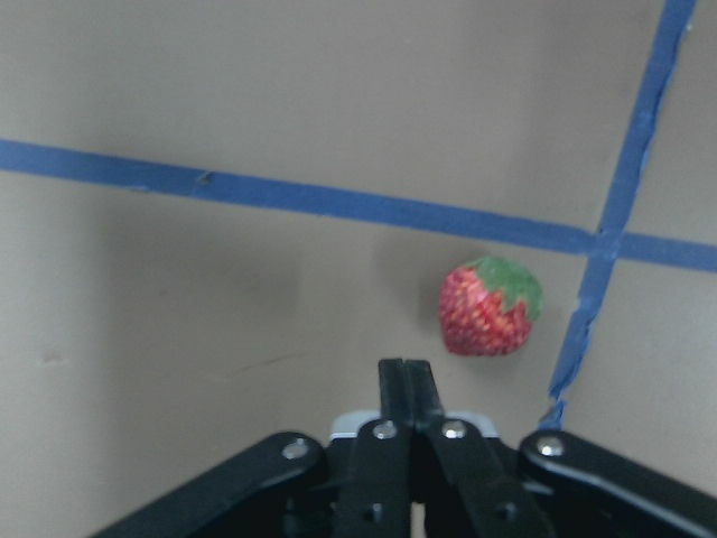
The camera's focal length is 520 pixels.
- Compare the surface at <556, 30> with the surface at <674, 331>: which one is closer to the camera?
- Pretty sure it's the surface at <556, 30>.
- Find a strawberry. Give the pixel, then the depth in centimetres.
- <487, 308>, 16.5 cm
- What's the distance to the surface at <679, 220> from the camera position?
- It's 18.3 cm away.
